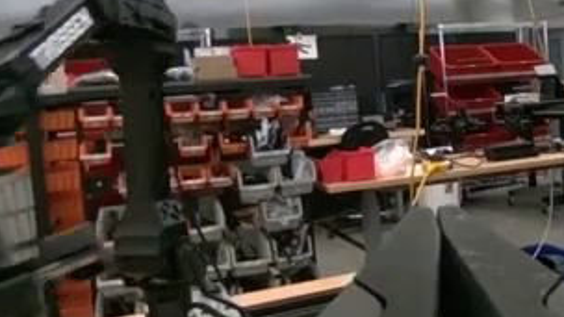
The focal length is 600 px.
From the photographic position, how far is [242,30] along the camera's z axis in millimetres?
4978

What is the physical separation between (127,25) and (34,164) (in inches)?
80.30

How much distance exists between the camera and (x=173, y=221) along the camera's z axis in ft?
2.362

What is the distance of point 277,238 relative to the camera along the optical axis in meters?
2.384

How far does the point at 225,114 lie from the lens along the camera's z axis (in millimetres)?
2315

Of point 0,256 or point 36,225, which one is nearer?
point 0,256

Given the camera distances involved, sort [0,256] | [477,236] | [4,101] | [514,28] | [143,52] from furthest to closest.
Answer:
[514,28], [143,52], [4,101], [0,256], [477,236]

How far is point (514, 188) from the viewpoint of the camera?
16.272ft

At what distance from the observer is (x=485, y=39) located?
5139 mm

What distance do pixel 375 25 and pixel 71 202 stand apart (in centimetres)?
340.2

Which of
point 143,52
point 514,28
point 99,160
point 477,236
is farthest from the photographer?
point 514,28

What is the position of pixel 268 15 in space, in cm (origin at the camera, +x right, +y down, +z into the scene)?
(-10.2, -121.2, 510.8)

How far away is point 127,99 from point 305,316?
0.341m

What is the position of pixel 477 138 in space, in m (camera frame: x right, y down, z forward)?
(1.104, -0.114, 3.267)

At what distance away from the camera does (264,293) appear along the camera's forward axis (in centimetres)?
91.2

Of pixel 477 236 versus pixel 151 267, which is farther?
pixel 151 267

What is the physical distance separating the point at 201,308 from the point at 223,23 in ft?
14.885

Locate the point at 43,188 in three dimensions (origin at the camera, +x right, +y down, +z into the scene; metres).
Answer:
(-0.930, 0.112, 2.561)

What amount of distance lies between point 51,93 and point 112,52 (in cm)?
194.3

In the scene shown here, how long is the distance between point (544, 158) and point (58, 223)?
2.081 metres

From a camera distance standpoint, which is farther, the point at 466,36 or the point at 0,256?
the point at 466,36

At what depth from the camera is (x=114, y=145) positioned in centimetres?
229.9

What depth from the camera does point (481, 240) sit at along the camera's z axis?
0.087 meters
